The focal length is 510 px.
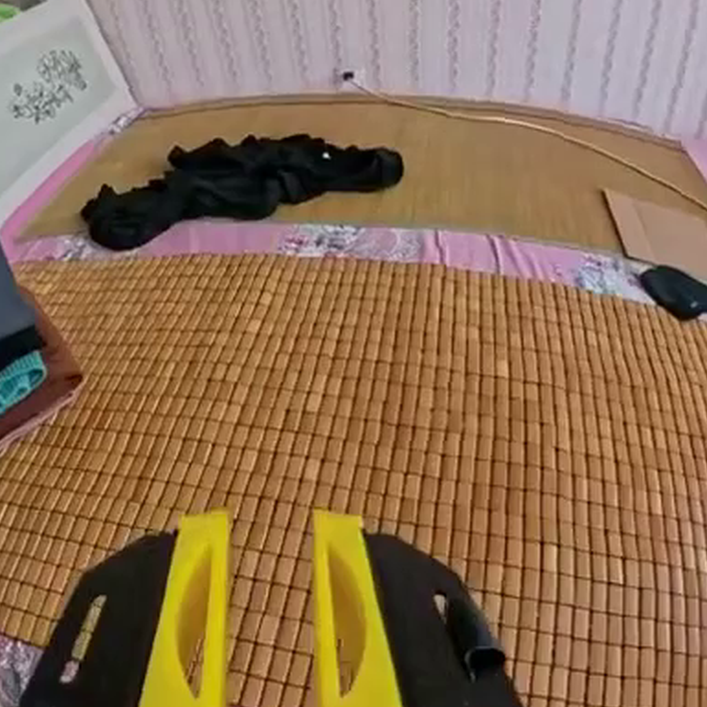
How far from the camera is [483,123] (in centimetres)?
134.6

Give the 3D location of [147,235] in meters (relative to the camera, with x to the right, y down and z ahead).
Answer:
(-0.401, -0.254, 1.001)

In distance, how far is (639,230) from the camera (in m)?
1.00

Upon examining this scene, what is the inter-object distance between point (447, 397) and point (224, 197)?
624 millimetres

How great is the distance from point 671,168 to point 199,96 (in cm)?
139.7

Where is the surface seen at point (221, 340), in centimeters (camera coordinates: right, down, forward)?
(-19.9, -2.4, 77.8)

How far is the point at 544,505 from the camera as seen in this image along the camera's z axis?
0.57 metres

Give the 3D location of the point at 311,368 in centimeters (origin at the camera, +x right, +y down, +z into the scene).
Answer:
(-5.9, 2.0, 73.0)

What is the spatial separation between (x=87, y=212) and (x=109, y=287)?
0.31 m

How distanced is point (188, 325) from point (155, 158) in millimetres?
718

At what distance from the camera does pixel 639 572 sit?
1.682 ft

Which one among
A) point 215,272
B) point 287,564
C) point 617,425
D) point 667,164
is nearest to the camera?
point 287,564

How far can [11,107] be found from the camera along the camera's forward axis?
1111 mm

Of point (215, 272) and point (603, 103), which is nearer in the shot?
point (215, 272)

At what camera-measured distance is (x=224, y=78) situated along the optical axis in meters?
1.57

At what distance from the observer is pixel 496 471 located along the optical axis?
1.995 feet

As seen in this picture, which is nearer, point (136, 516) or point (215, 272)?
point (136, 516)

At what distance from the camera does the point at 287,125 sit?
1.36 m

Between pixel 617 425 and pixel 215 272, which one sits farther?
pixel 215 272

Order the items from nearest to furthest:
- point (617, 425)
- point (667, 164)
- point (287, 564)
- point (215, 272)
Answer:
point (287, 564) < point (617, 425) < point (215, 272) < point (667, 164)

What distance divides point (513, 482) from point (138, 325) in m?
0.62

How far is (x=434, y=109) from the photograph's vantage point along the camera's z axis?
141.4cm

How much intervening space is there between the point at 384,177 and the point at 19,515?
0.93m
